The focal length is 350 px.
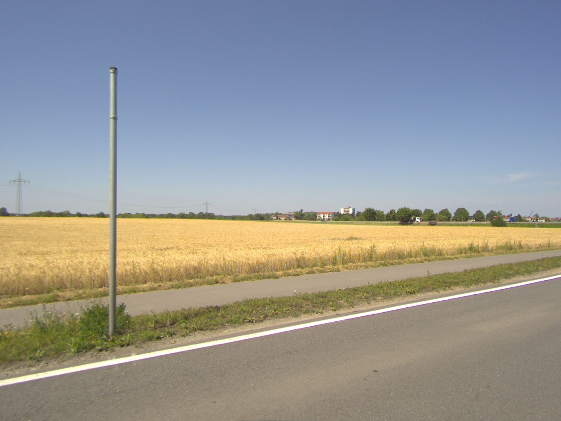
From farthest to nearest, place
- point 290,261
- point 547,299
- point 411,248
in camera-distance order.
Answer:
point 411,248, point 290,261, point 547,299

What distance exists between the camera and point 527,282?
768 cm

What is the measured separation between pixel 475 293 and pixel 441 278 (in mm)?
1353

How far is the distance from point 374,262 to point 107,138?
13.3 metres

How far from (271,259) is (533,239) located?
2541cm

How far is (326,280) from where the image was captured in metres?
10.8

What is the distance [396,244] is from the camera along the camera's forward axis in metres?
18.3

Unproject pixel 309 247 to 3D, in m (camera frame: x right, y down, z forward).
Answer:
(1.30, 1.60, 15.43)

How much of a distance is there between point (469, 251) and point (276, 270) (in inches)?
546

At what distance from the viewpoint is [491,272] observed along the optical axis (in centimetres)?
865

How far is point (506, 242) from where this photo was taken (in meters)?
25.1

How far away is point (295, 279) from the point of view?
11.1 metres

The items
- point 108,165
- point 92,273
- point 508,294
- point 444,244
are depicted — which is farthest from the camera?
point 444,244

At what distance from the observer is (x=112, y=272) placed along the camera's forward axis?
10.5 meters

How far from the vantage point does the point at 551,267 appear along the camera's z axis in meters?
9.98

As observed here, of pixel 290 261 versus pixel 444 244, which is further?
pixel 444 244

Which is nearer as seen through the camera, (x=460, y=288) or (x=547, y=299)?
(x=547, y=299)

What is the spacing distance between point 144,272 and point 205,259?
209 cm

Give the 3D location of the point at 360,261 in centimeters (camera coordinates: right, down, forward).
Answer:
(360, 220, 1556)

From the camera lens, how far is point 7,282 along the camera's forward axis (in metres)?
9.17

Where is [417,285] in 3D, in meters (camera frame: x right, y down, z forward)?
(2.82, 1.50, 7.16)

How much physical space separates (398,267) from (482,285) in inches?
265

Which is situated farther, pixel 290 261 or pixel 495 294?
pixel 290 261
